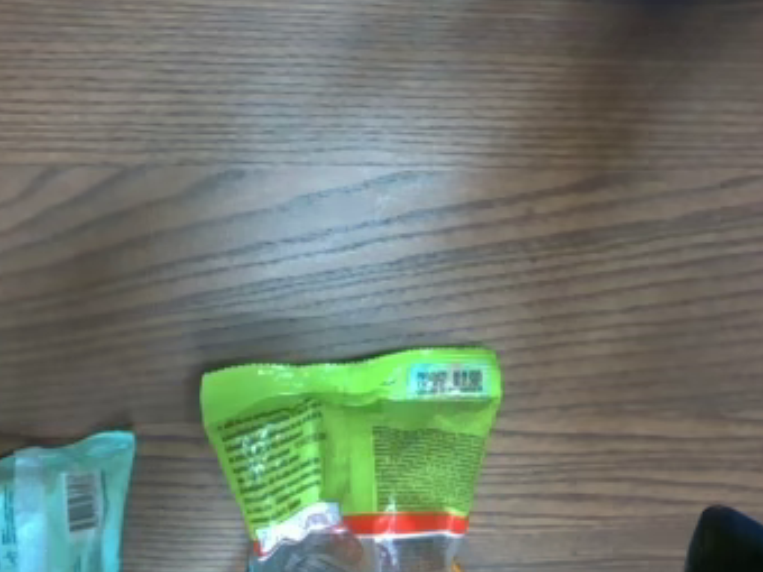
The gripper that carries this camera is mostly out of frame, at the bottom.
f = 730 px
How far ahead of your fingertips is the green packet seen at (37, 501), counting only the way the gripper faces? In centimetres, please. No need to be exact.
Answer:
For the fingertips to be even with the green packet seen at (37, 501), the arm must advance 17 centimetres.
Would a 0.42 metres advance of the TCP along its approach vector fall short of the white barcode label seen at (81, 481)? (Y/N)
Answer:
N.
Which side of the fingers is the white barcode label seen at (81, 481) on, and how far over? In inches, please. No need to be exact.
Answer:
For the fingers to line up with the white barcode label seen at (81, 481), the hand should shift 4 inches to the left.
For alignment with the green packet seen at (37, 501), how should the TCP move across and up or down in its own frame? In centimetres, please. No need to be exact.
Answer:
Aligning the claw with the green packet seen at (37, 501) in gripper coordinates takes 11 centimetres to the left and 15 centimetres down.
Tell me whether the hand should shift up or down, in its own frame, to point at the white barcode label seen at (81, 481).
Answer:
For pointing at the white barcode label seen at (81, 481), the required vertical shift in the gripper's own frame is down.
